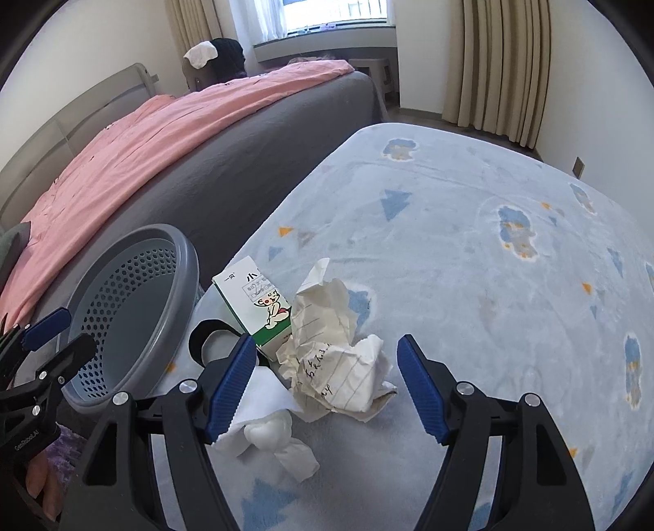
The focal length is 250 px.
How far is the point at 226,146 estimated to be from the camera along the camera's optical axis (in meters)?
0.43

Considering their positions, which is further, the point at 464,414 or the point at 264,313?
the point at 264,313

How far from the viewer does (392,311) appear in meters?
0.18

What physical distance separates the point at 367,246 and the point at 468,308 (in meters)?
0.10

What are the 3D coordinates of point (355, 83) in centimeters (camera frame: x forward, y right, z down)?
(74.0, 10.5, -71.3)

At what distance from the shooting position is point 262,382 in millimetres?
135

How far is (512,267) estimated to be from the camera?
191 millimetres

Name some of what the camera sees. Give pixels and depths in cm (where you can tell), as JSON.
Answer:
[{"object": "grey perforated bin", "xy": [180, 262], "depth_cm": 22.1}, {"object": "green-and-white carton", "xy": [258, 302], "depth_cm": 17.1}, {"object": "black band", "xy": [200, 339]}, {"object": "patterned blue rug", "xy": [470, 245], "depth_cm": 21.3}, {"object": "white tissue wad", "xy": [270, 425], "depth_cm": 11.8}]

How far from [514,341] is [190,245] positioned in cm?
32.5

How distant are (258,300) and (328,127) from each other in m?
0.68

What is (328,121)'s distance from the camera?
66.1cm

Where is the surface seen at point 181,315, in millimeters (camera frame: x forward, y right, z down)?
(192, -129, 37)

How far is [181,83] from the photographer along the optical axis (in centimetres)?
174.4

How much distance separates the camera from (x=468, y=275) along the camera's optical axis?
7.61 inches

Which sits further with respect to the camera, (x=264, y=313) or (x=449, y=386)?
(x=264, y=313)

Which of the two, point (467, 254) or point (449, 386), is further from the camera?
point (467, 254)

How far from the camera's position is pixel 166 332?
0.576ft

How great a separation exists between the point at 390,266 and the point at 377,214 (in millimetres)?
69
